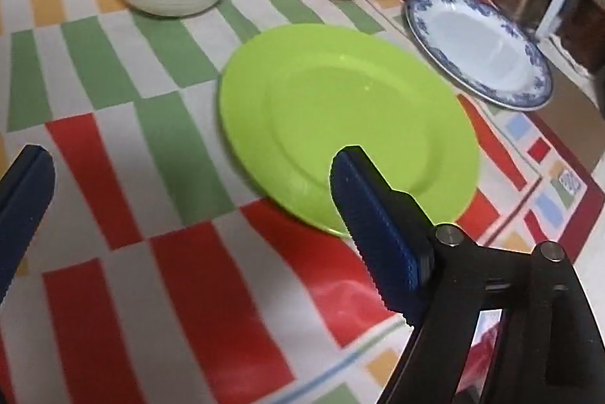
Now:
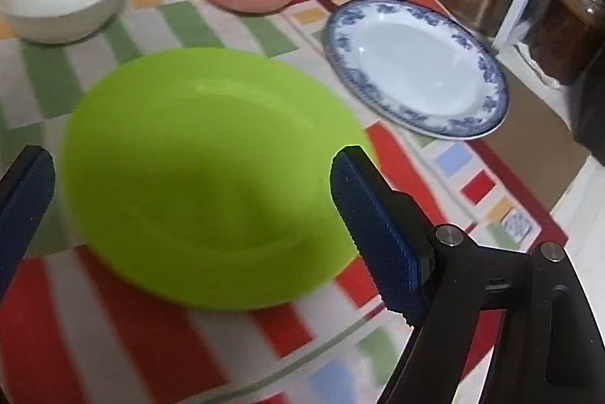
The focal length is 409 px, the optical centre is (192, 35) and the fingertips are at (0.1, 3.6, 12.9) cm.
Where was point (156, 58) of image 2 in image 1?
[275, 32]
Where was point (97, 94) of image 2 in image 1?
[232, 64]
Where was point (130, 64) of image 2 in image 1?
[255, 38]
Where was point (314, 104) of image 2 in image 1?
[415, 77]
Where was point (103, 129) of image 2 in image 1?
[245, 96]
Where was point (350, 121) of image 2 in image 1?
[445, 91]
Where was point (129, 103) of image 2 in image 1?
[266, 72]
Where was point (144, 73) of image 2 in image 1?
[272, 46]
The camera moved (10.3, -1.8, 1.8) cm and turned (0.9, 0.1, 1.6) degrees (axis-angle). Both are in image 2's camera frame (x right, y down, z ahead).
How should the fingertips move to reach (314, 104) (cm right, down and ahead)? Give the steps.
In image 1: (415, 77)
Lens distortion: too large to triangulate
Depth ≈ 30.2 cm
Right of the camera ≈ 9.4 cm
Down from the camera ≈ 5.3 cm
Offset = (right, down, depth) - fingertips = (9.4, 5.3, 30.2) - (0.1, 3.6, 12.9) = (9.3, 1.7, 17.3) cm
Would the fingertips close on that exact spot? no
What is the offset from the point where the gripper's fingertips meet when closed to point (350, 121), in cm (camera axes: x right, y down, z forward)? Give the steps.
In image 1: (445, 91)
Lens distortion: too large to triangulate
Depth ≈ 28.6 cm
Right of the camera ≈ 11.9 cm
Down from the camera ≈ 6.4 cm
Offset = (right, down, depth) - fingertips = (11.9, 6.4, 28.6) - (0.1, 3.6, 12.9) = (11.8, 2.8, 15.7) cm
Would the fingertips close on that exact spot? no
